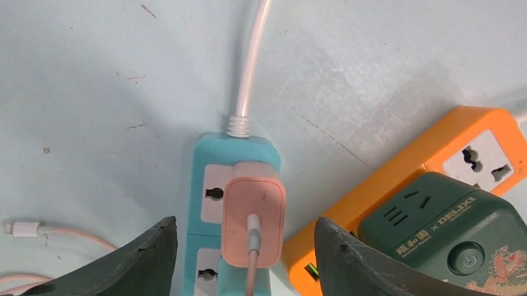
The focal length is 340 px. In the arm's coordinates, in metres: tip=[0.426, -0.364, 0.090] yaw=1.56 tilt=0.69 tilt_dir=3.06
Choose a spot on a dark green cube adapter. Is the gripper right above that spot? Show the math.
Dark green cube adapter: pixel (446, 228)
Spot straight below the gripper: (245, 224)
Error right in the image ≈ 0.084 m
Error up in the image ≈ 0.000 m
Image right, in the arm's axes = (cos(yaw), sin(yaw)) = (cos(1.56), sin(1.56)) = (0.011, 1.000)
Image up, in the arm's axes = (-sin(yaw), cos(yaw)) = (-1.000, 0.011)
Move = error right × image right + error up × image up = 0.084 × (0.011, 1.000) + 0.000 × (-1.000, 0.011) = (0.001, 0.084) m
Goal = tip + move = (0.426, -0.364) + (0.001, 0.084) = (0.427, -0.280) m
Distance to move = √(0.001² + 0.084²) = 0.084 m
Lined up (within 0.02 m)? 0.084 ≥ 0.02, so no
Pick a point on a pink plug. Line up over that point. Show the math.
Pink plug: pixel (255, 194)
Spot straight below the gripper: (245, 224)
Error right in the image ≈ 0.004 m
Error up in the image ≈ 0.013 m
Image right, in the arm's axes = (cos(yaw), sin(yaw)) = (cos(1.56), sin(1.56)) = (0.011, 1.000)
Image up, in the arm's axes = (-sin(yaw), cos(yaw)) = (-1.000, 0.011)
Move = error right × image right + error up × image up = 0.004 × (0.011, 1.000) + 0.013 × (-1.000, 0.011) = (-0.013, 0.004) m
Goal = tip + move = (0.426, -0.364) + (-0.013, 0.004) = (0.413, -0.360) m
Distance to move = √((-0.013)² + 0.004²) = 0.014 m
Lined up already (within 0.02 m)? 0.014 < 0.02, so yes
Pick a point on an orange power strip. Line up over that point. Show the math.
Orange power strip: pixel (441, 143)
Spot straight below the gripper: (245, 224)
Error right in the image ≈ 0.116 m
Error up in the image ≈ 0.031 m
Image right, in the arm's axes = (cos(yaw), sin(yaw)) = (cos(1.56), sin(1.56)) = (0.011, 1.000)
Image up, in the arm's axes = (-sin(yaw), cos(yaw)) = (-1.000, 0.011)
Move = error right × image right + error up × image up = 0.116 × (0.011, 1.000) + 0.031 × (-1.000, 0.011) = (-0.030, 0.116) m
Goal = tip + move = (0.426, -0.364) + (-0.030, 0.116) = (0.396, -0.248) m
Distance to move = √((-0.030)² + 0.116²) = 0.120 m
Lined up already (within 0.02 m)? 0.120 ≥ 0.02, so no
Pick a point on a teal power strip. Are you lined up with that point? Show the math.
Teal power strip: pixel (225, 151)
Spot straight below the gripper: (245, 224)
Error right in the image ≈ -0.009 m
Error up in the image ≈ 0.028 m
Image right, in the arm's axes = (cos(yaw), sin(yaw)) = (cos(1.56), sin(1.56)) = (0.011, 1.000)
Image up, in the arm's axes = (-sin(yaw), cos(yaw)) = (-1.000, 0.011)
Move = error right × image right + error up × image up = -0.009 × (0.011, 1.000) + 0.028 × (-1.000, 0.011) = (-0.028, -0.009) m
Goal = tip + move = (0.426, -0.364) + (-0.028, -0.009) = (0.398, -0.373) m
Distance to move = √((-0.028)² + (-0.009)²) = 0.029 m
Lined up (within 0.02 m)? 0.029 ≥ 0.02, so no
